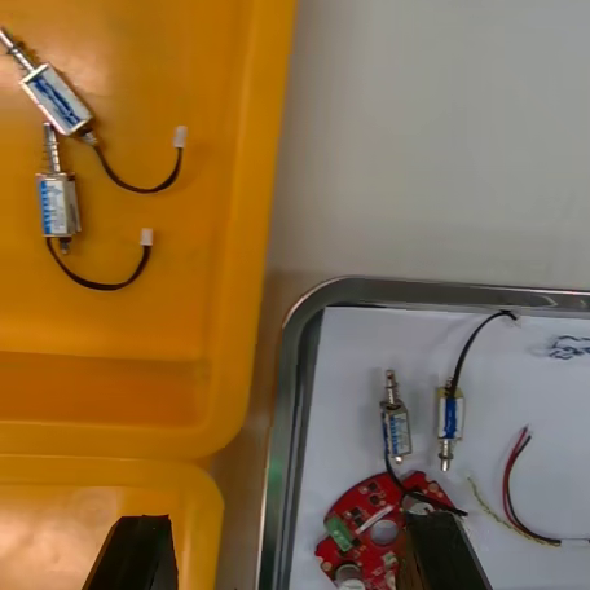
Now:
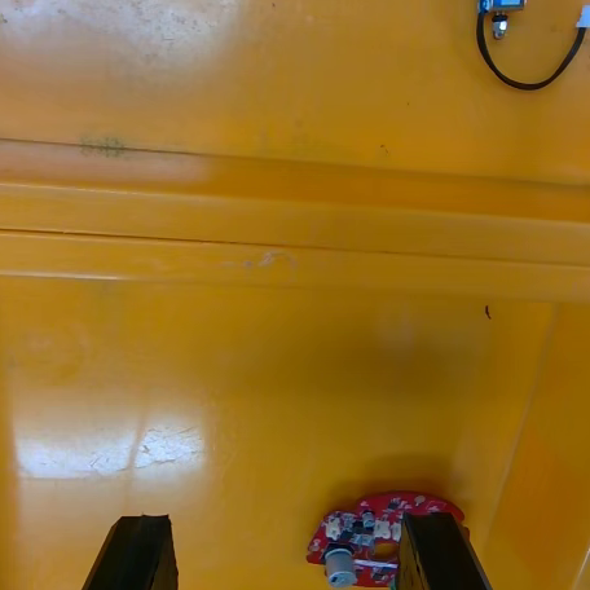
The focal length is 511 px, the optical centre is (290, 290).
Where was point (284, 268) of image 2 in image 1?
out of view
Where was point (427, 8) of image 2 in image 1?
[8, 228]
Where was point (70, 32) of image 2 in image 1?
out of view
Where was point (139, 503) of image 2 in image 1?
out of view
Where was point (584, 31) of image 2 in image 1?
[148, 247]
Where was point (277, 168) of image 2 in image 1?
out of view
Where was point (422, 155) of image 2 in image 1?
[22, 340]
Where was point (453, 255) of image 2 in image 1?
out of view
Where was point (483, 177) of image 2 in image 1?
[82, 357]
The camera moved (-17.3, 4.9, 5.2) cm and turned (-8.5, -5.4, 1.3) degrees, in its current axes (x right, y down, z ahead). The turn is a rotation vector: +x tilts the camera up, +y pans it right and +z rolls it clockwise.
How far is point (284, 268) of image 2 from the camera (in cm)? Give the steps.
Same point in image 1: out of view, so can't triangulate
Depth by eye: about 16.9 cm
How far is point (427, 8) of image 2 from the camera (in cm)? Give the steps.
Same point in image 1: (8, 228)
Lens distortion: small
Corrected for the turn = (8, 228) rotated by (8.5, 5.4, -1.3) degrees = (59, 160)
Shift in x = 59 - 427 = -368 px
Pixels from centre = 59 - 290 = -231 px
Depth = (focal length * move right - pixels from centre * move ahead) / shift = (511 * (-17.3) - (-231) * 5.2) / (-368) = (-8840.3 - (-1201.2)) / (-368) = -7639.1 / (-368) = 20.8 cm
